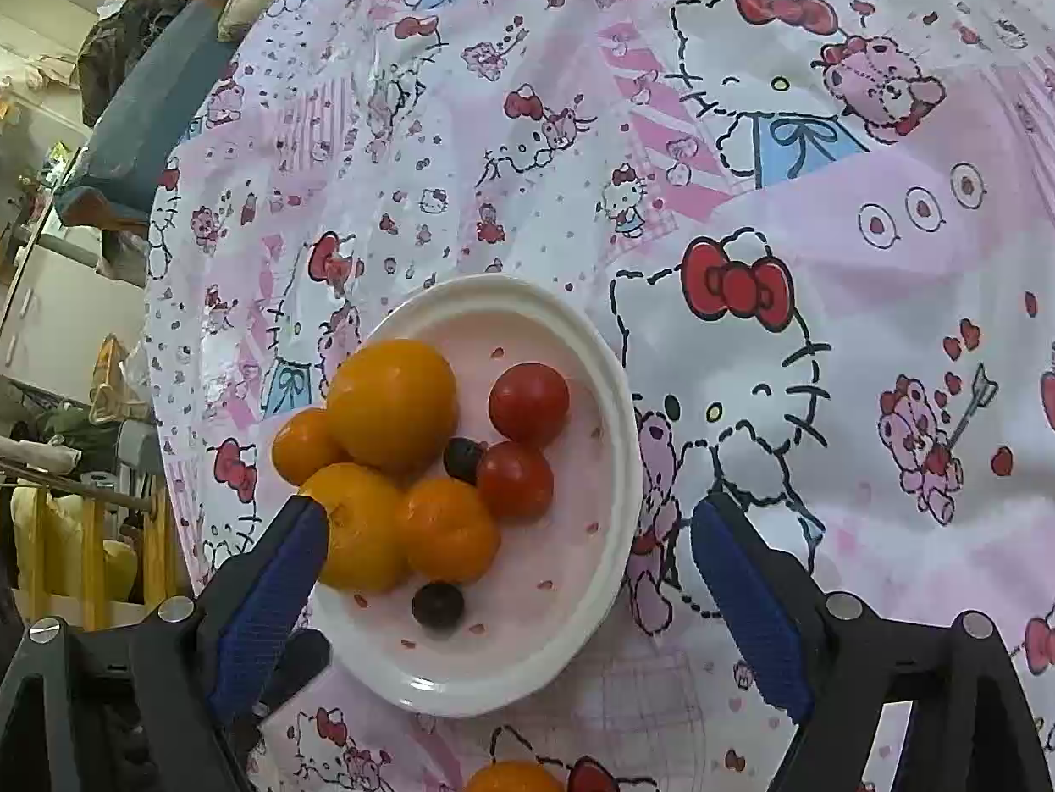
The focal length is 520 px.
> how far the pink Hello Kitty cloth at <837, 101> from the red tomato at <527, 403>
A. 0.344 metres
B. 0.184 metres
B. 0.184 metres
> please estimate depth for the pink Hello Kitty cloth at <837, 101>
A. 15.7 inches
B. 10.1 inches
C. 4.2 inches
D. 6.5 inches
D. 6.5 inches
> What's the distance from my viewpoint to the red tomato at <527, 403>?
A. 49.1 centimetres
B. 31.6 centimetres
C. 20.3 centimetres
C. 20.3 centimetres
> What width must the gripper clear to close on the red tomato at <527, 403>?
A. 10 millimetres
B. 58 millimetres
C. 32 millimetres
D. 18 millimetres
C. 32 millimetres
